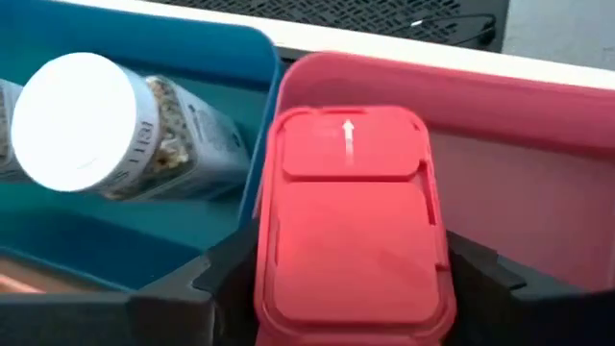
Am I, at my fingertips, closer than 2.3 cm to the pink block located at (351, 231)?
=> No.
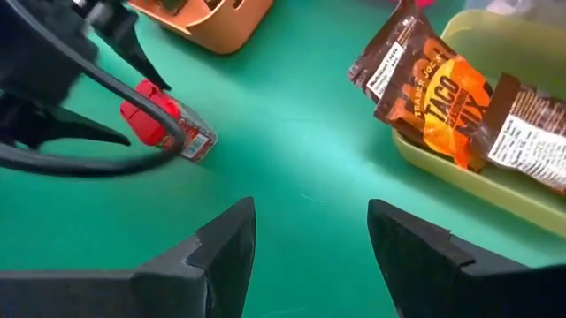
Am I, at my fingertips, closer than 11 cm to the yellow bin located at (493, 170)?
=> No.
